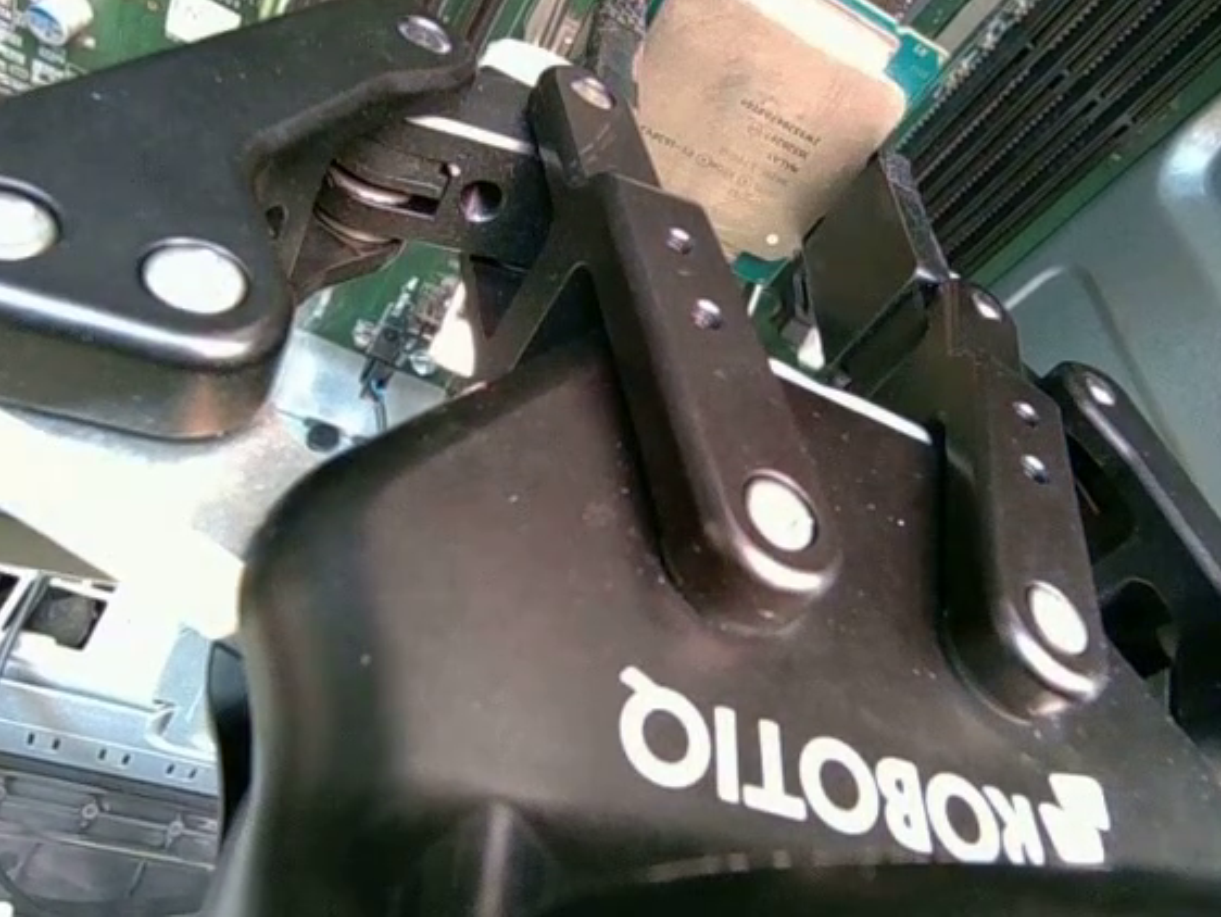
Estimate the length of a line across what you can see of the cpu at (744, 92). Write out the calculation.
Actual size: about 3.7 cm
Edges: (651, 34), (860, 166)
Size in the image = sqrt((860 - 651)^2 + (166 - 34)^2) = 247 px
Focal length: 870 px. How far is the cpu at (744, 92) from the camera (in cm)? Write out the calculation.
Distance = focal length * actual size / size in the image = 870 * 3.7 / 247 = 13.0 cm
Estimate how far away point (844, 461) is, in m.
0.08
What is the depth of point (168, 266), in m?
0.06
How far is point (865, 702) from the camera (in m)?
0.06
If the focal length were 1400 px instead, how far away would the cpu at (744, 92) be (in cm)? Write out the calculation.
Distance = focal length * actual size / size in the image = 1400 * 3.7 / 247 = 21.0 cm
